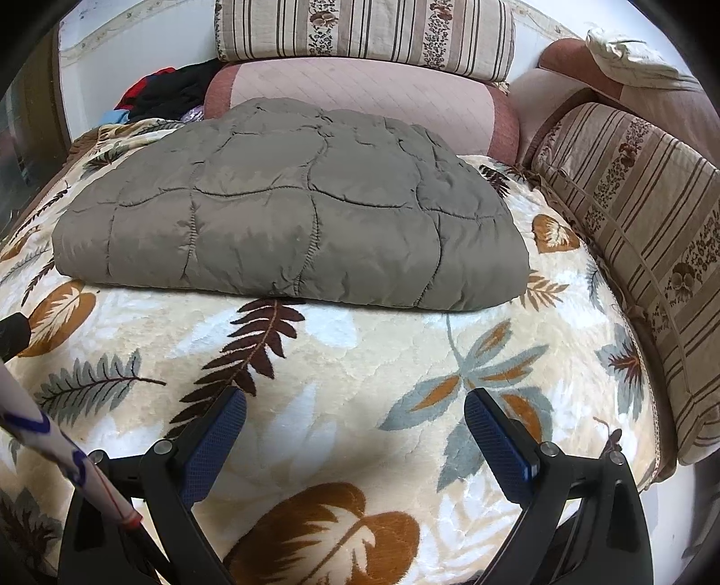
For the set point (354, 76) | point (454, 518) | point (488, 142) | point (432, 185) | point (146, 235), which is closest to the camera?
point (454, 518)

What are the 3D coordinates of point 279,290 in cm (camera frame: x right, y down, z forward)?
(-6.1, -1.5, 21.6)

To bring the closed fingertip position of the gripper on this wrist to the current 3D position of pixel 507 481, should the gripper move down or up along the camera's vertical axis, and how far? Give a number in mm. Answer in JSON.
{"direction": "down", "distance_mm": 21}

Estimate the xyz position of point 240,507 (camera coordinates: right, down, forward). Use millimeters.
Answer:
(-73, 126, 132)

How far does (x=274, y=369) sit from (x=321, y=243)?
9.9 centimetres

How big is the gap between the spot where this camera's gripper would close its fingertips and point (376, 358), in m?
0.088

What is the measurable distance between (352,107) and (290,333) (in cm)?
53.0

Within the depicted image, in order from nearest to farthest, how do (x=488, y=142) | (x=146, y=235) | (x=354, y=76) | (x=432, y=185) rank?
1. (x=146, y=235)
2. (x=432, y=185)
3. (x=354, y=76)
4. (x=488, y=142)

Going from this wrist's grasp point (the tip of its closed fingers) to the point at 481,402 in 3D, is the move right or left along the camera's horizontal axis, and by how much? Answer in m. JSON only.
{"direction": "right", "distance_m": 0.050}

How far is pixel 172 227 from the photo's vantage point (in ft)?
0.572

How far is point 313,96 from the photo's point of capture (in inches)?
18.30

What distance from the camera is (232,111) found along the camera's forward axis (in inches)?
10.95

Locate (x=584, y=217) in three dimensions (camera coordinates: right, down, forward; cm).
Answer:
(47.6, -19.2, 40.3)

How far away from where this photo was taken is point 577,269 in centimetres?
33.3

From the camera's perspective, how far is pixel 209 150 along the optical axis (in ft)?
0.651

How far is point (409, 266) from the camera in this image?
0.202 metres

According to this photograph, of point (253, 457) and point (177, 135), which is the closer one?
point (253, 457)

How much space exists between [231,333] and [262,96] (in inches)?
22.10

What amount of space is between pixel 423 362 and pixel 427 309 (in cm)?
5.8

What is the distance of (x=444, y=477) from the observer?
16.1 cm

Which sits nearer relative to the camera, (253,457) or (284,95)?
(253,457)

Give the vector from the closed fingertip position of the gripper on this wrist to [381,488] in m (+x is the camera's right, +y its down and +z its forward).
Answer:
(0.016, 0.081, 0.025)

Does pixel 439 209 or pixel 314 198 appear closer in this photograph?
pixel 314 198

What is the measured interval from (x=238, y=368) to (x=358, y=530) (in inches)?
5.66

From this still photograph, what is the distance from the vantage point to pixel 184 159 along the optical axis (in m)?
0.191

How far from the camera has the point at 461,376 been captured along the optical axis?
21.2 centimetres

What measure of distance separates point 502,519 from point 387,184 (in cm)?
28.4
